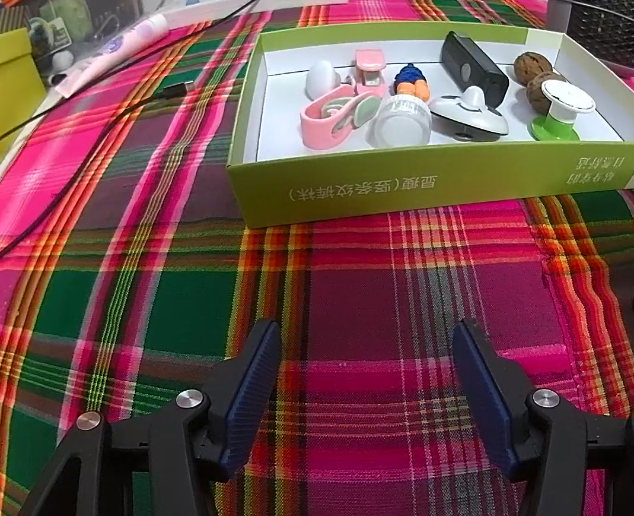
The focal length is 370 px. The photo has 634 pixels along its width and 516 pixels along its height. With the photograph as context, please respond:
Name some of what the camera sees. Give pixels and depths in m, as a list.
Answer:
- plaid bench (367,282): 0.138 m

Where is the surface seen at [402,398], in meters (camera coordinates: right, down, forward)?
(0.027, 0.046, 0.111)

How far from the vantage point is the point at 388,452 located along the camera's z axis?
0.102 metres

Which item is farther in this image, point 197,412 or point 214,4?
point 214,4

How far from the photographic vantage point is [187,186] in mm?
181

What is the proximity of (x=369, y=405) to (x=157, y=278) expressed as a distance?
0.102 m

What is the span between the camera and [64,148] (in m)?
0.230

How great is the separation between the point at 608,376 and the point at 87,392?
0.670 ft

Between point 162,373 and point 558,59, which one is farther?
point 558,59

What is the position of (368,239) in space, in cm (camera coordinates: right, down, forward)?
(2.1, -0.7, 14.9)

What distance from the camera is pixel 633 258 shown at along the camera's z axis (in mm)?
124

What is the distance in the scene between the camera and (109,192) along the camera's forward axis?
189 mm

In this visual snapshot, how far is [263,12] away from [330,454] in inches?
16.83

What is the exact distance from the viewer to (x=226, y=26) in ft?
1.114

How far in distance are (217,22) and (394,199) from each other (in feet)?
1.105

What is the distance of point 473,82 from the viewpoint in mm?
189

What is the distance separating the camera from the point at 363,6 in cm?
33.8

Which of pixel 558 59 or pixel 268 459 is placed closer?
pixel 268 459
